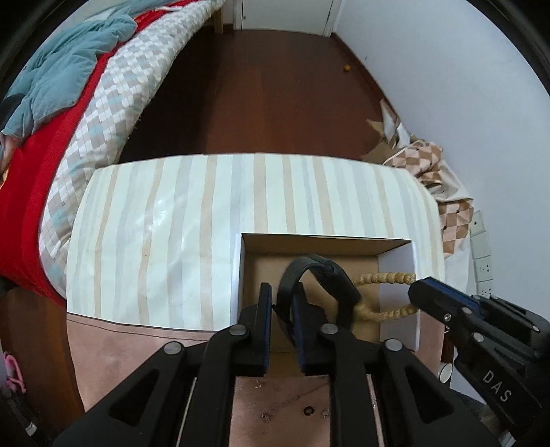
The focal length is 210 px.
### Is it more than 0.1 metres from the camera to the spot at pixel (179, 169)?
Yes.

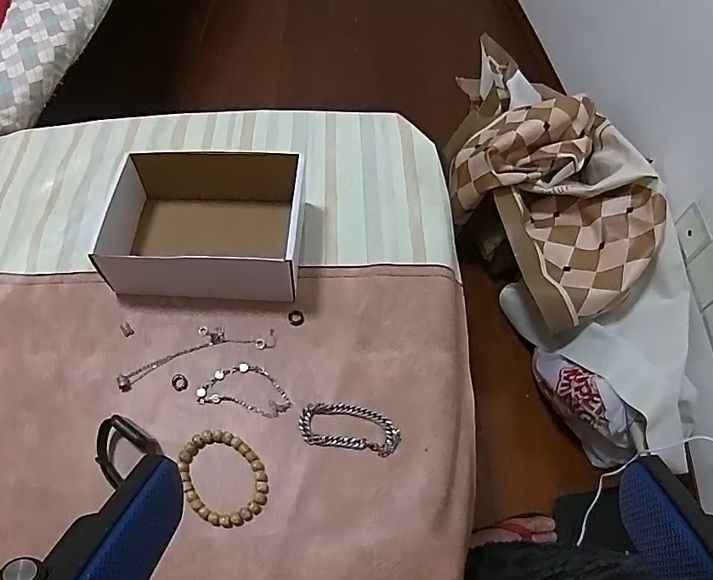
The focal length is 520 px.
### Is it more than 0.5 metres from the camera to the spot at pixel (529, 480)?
Yes.

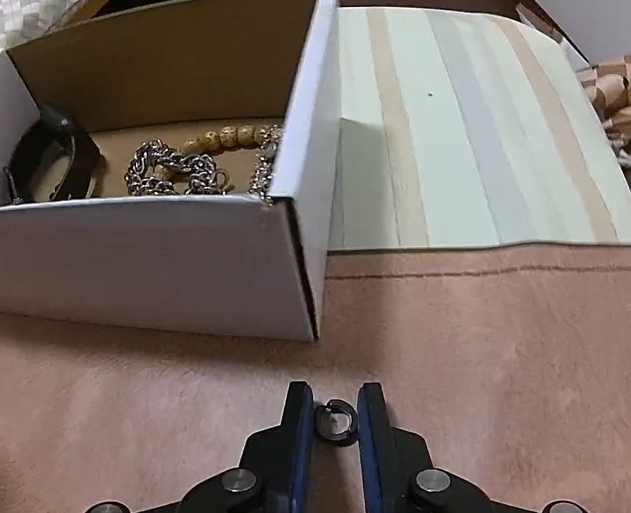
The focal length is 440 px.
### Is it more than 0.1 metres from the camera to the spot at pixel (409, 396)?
Yes.

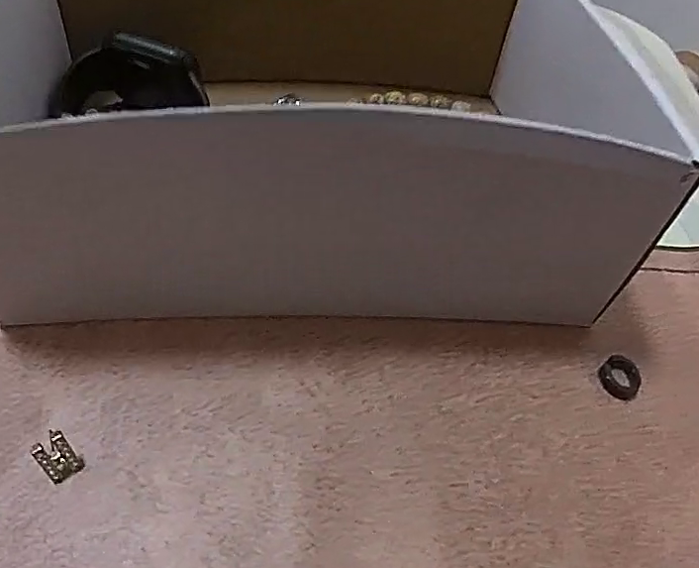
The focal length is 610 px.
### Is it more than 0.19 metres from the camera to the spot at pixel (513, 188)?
No.

